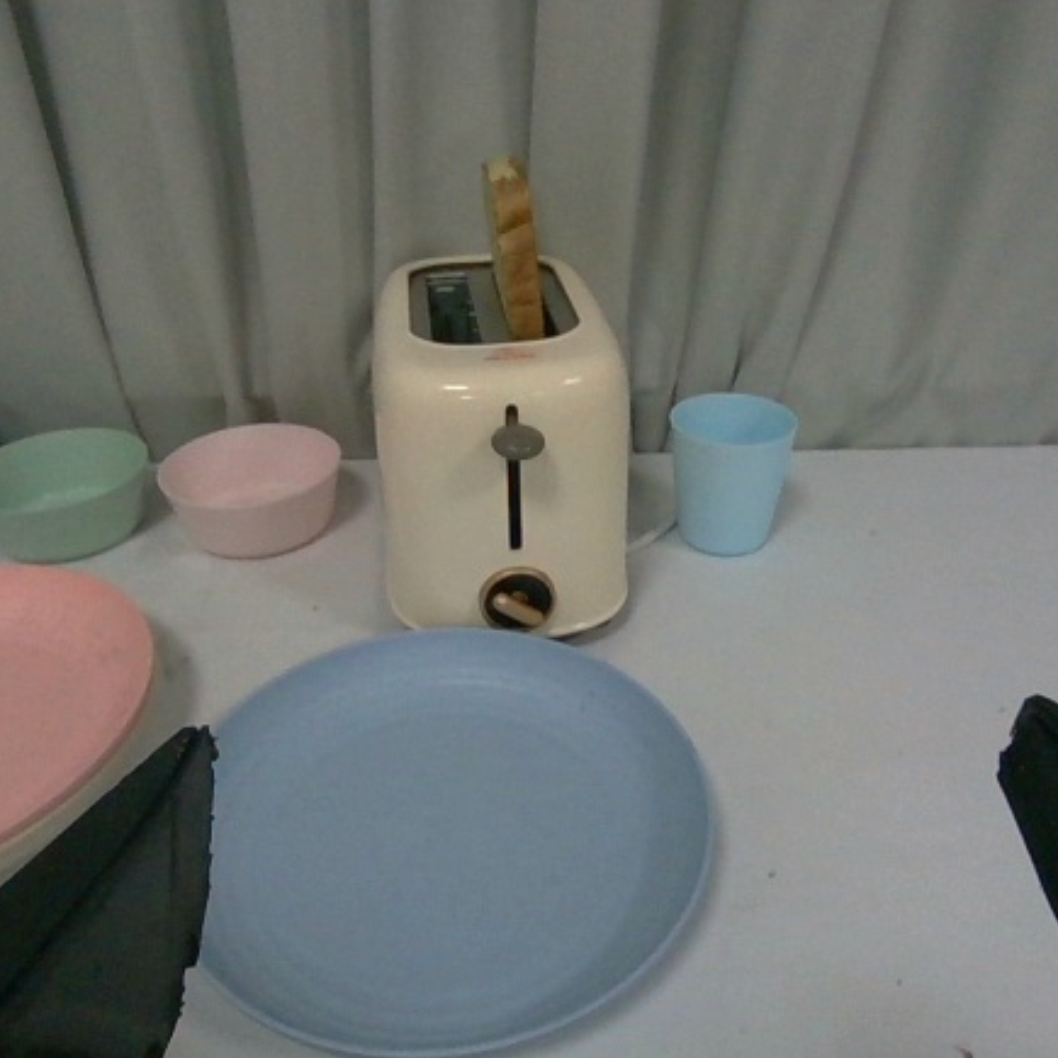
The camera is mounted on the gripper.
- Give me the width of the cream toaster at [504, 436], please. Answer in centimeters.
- 12.5 cm
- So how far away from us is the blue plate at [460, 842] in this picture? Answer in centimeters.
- Estimated at 41.0 cm.
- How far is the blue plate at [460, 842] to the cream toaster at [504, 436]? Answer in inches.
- I get 7.1 in.
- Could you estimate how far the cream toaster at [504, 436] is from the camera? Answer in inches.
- Roughly 17.6 in from the viewpoint.
